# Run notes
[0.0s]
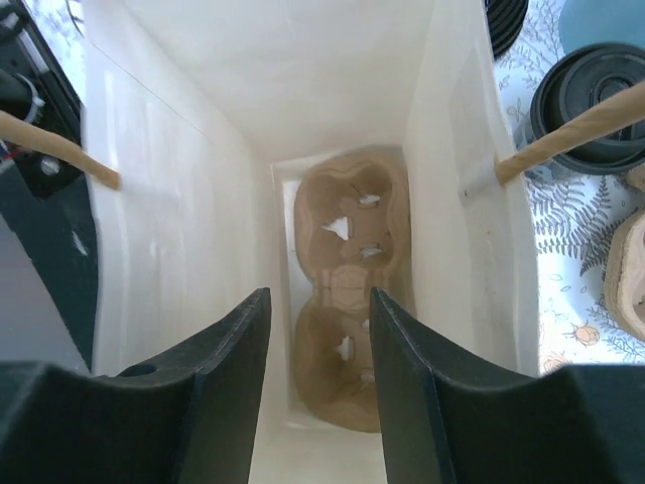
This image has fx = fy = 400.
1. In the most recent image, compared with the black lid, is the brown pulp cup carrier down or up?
Down.
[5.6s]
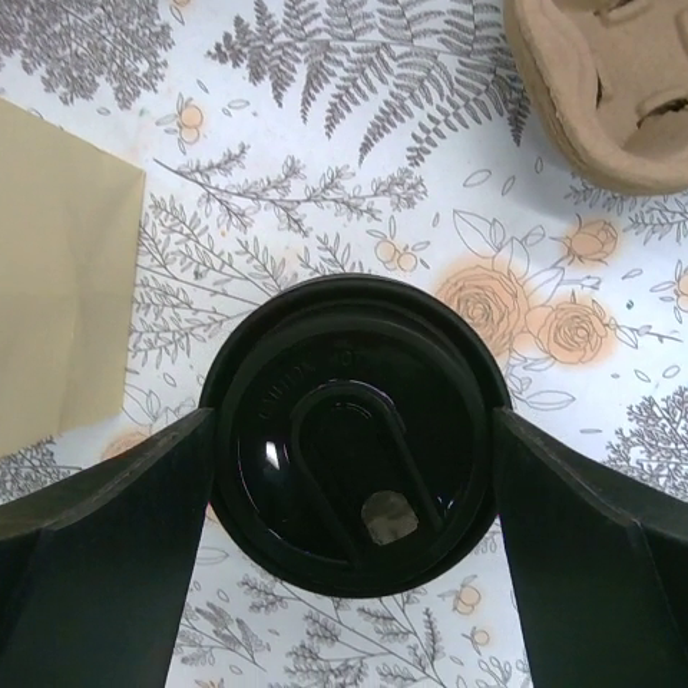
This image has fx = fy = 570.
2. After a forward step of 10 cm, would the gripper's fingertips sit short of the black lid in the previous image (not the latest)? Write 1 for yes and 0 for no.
1
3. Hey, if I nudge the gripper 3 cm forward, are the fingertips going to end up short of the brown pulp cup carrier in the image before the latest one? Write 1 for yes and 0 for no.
1
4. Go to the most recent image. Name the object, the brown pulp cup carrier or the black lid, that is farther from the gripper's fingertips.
The brown pulp cup carrier.
